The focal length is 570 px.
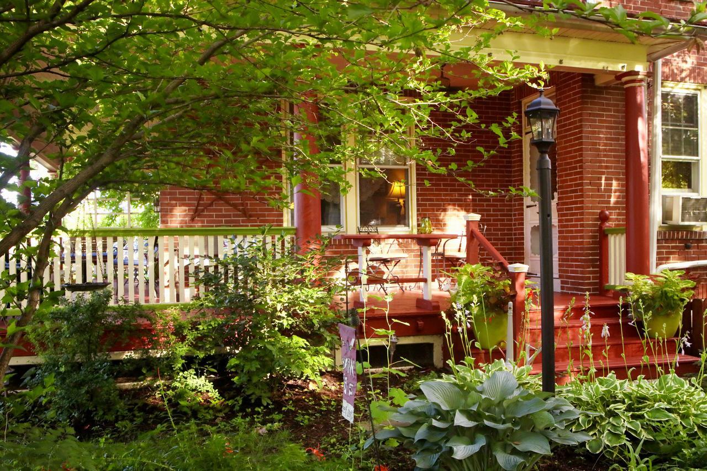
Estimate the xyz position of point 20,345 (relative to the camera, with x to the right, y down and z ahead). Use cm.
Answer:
(-302, 100, 515)

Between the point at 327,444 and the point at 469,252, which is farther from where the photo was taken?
the point at 469,252

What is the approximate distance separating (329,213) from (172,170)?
5069 mm

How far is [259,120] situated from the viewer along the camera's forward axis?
11.0 ft

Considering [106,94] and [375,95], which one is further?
[375,95]

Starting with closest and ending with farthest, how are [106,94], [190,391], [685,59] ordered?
[106,94] < [190,391] < [685,59]

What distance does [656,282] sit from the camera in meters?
6.33

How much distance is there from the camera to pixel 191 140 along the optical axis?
3.11m

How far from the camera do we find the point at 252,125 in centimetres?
367

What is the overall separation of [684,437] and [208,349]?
360 centimetres

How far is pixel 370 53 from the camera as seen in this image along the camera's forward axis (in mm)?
5684

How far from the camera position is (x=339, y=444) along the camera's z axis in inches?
161

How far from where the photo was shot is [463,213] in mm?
8758

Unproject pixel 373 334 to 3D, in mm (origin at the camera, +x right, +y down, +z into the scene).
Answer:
(199, 975, 5598)

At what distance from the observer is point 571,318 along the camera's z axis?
6391 millimetres

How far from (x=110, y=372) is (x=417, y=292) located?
442 cm

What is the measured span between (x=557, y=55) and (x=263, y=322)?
4.44 metres

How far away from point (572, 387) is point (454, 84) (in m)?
5.57

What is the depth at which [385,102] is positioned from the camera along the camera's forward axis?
3.04 meters

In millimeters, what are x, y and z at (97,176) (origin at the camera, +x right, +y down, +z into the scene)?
(-1356, -313, 3006)

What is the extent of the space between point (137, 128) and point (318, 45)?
3.14ft

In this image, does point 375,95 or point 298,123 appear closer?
point 375,95

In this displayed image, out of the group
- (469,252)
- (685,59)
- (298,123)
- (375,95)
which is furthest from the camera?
(685,59)
